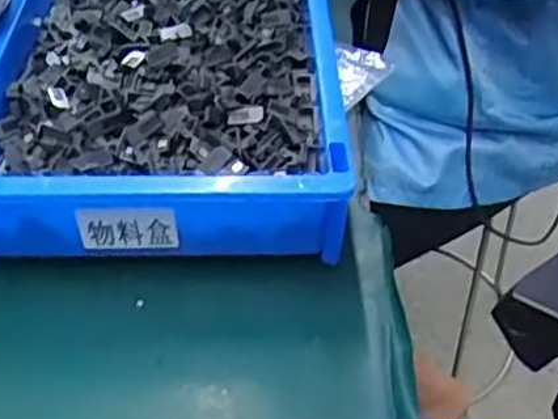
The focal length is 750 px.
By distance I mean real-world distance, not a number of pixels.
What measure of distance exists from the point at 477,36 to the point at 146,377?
52.1 centimetres

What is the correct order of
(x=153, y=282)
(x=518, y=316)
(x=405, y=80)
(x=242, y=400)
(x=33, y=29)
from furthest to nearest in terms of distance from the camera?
1. (x=405, y=80)
2. (x=33, y=29)
3. (x=153, y=282)
4. (x=242, y=400)
5. (x=518, y=316)

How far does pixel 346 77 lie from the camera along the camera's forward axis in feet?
1.77

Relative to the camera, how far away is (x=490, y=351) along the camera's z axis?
1295mm

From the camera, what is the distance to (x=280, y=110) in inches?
17.36

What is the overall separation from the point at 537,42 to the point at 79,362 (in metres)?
0.56

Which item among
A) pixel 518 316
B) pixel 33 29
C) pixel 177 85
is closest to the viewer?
pixel 518 316

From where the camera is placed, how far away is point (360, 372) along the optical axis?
1.203 ft

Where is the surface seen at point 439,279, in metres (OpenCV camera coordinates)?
(0.281, 0.123, 1.325)

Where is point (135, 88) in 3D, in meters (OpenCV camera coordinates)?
(-0.086, -0.073, 0.450)

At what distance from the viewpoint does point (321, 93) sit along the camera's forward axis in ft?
1.40

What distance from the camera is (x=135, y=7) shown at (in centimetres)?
52.2

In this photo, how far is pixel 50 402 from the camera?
35.3cm

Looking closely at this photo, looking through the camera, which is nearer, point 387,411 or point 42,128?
point 387,411

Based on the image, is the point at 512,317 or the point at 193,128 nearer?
the point at 512,317

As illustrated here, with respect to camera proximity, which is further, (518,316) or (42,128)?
(42,128)

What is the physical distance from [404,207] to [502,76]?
0.17 metres

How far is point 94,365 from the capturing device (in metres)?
0.37

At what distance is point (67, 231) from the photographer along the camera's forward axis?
1.268 ft

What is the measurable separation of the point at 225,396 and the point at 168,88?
197mm

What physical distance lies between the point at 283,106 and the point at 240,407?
18.1 cm

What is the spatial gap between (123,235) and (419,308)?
3.174 feet

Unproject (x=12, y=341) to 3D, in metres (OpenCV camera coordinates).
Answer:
(-0.134, 0.066, 0.375)
